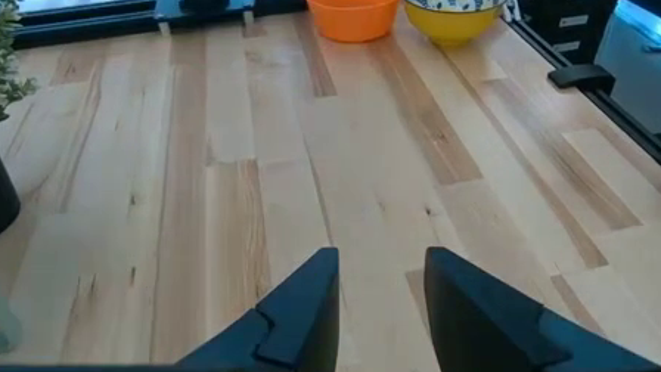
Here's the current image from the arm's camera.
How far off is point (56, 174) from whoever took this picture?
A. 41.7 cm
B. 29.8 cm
A.
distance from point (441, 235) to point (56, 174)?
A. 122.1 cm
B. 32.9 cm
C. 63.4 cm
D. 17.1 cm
B.
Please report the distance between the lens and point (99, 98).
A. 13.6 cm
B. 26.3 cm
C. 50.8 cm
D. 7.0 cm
C.
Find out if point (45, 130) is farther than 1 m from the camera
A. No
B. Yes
A.
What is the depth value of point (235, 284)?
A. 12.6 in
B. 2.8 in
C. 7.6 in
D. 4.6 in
A.
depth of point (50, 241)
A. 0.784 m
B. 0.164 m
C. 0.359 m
C.
